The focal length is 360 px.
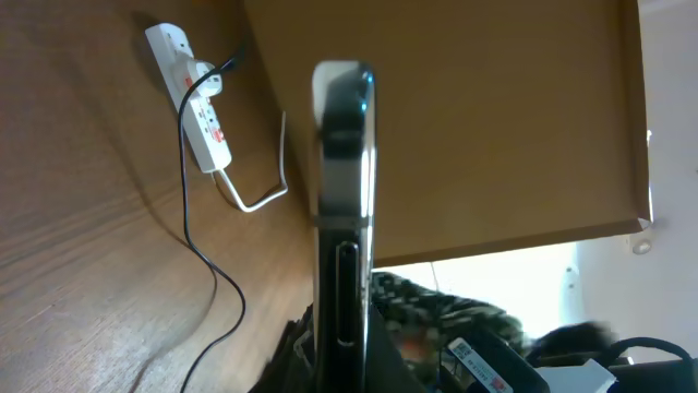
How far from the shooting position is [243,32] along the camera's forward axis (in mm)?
778

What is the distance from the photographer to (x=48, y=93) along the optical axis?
31.6 cm

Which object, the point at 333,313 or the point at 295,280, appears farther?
the point at 295,280

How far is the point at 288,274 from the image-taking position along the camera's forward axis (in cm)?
71.0

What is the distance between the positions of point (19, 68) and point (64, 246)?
0.510ft

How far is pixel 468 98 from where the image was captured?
0.801m

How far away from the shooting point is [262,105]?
0.780m

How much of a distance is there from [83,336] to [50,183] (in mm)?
133

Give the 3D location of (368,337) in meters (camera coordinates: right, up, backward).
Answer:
(0.004, -0.028, -0.071)

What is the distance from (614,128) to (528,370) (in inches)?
32.78

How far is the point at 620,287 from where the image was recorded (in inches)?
78.08

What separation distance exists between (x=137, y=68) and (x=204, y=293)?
0.293 m

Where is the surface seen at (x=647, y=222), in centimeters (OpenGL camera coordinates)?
(68.2, -5.8, -80.3)

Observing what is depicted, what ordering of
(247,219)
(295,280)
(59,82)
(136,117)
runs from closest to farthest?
(59,82) → (136,117) → (247,219) → (295,280)

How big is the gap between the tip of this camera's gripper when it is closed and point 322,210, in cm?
4.6

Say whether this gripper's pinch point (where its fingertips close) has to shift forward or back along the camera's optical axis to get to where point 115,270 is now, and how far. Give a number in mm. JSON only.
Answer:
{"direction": "forward", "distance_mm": 244}

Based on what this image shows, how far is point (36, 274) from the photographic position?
0.273 meters

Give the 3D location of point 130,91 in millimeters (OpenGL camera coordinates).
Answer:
(-258, 124, -413)

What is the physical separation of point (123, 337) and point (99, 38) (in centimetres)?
31.9

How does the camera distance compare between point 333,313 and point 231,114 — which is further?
point 231,114

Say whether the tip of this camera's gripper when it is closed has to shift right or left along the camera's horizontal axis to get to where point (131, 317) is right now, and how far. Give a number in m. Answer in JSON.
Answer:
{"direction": "left", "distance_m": 0.213}

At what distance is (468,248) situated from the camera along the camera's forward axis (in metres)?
0.899

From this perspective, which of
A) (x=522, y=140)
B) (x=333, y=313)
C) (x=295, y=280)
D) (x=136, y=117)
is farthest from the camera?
(x=522, y=140)

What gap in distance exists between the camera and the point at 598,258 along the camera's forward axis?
78.06 inches

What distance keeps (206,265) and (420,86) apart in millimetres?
599

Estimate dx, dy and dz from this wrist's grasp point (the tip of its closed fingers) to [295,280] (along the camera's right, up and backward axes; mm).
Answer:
(-113, -138, -639)

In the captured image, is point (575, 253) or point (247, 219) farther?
point (575, 253)
